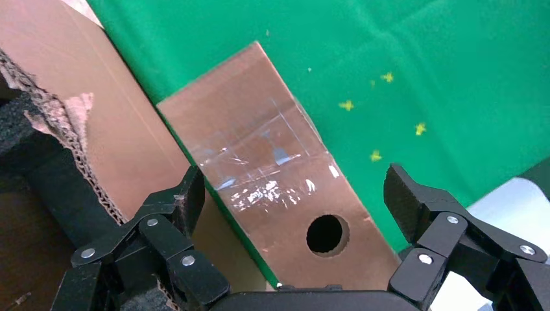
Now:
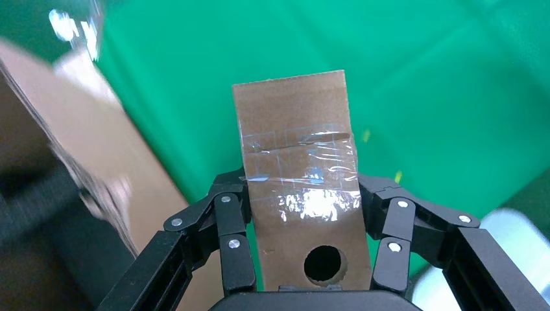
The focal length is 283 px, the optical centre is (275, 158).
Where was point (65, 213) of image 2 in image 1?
[36, 144]
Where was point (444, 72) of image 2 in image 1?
out of view
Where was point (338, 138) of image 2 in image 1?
moved
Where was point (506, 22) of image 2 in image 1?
out of view
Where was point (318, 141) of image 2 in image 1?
moved
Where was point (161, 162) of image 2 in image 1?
[146, 90]
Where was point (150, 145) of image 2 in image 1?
[131, 68]
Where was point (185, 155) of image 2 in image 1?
[174, 83]
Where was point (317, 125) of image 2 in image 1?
moved
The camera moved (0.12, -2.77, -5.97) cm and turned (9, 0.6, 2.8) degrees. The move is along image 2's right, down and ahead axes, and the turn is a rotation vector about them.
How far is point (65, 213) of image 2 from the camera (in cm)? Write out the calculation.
In image 1: (36, 144)
Lens distortion: small
Corrected for the turn = (36, 144) rotated by (-9, -0.6, -2.8) degrees = (30, 201)
Parallax in x = 30 − 65 = -35 px
Pixels from centre = 30 − 275 = -245 px
Depth = (focal length × move right − pixels from centre × move ahead) / parallax = (283 × 0.12 − (-245) × (-5.97)) / (-35) = (33.96 − 1462.65) / (-35) = -1428.69 / (-35) = 40.8 cm
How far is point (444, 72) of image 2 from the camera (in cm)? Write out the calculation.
In image 1: out of view, so can't triangulate
Estimated depth ≈ 46.0 cm
